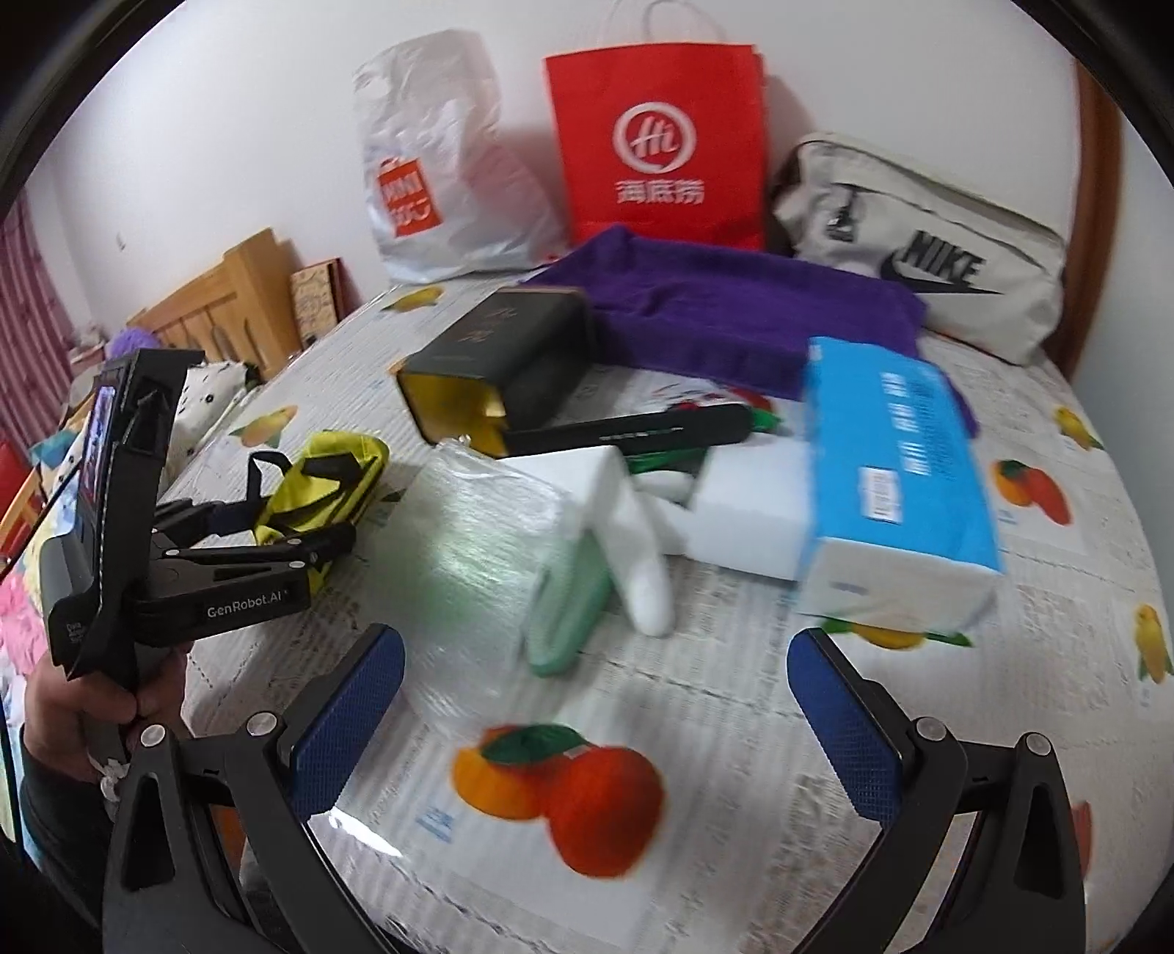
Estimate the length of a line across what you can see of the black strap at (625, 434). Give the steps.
Physical size ≈ 13.1 cm
Endpoints: (506, 447), (753, 421)
Apparent size = √((753 - 506)² + (447 - 421)²) = 248 px
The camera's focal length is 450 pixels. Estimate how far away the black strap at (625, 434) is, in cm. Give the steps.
Depth = focal length · physical size / apparent size = 450 · 13.1 / 248 = 23.8 cm
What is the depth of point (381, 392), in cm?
34.8
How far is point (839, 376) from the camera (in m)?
0.206
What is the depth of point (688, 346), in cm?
29.1
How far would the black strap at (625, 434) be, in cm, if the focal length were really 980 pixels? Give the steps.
Depth = focal length · physical size / apparent size = 980 · 13.1 / 248 = 51.8 cm
